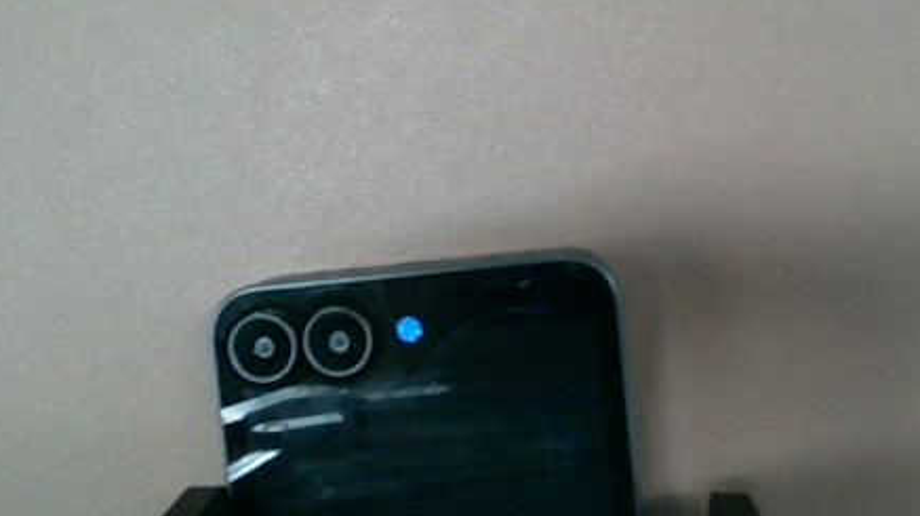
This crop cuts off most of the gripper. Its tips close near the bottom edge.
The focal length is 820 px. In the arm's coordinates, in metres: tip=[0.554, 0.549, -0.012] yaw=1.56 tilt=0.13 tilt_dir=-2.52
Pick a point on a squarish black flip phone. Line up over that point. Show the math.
Squarish black flip phone: pixel (430, 487)
Going straight down, the gripper lands at: (476, 512)
Error right in the picture ≈ -0.003 m
Error up in the picture ≈ 0.014 m
Picture right, in the arm's axes = (cos(yaw), sin(yaw)) = (cos(1.56), sin(1.56)) = (0.011, 1.000)
Picture up, in the arm's axes = (-sin(yaw), cos(yaw)) = (-1.000, 0.011)
Move = error right × picture right + error up × picture up = -0.003 × (0.011, 1.000) + 0.014 × (-1.000, 0.011) = (-0.014, -0.003) m
Goal = tip + move = (0.554, 0.549) + (-0.014, -0.003) = (0.540, 0.546) m
Distance to move = √((-0.014)² + (-0.003)²) = 0.014 m
Lined up before the move (within 0.02 m)? 0.014 < 0.02, so yes
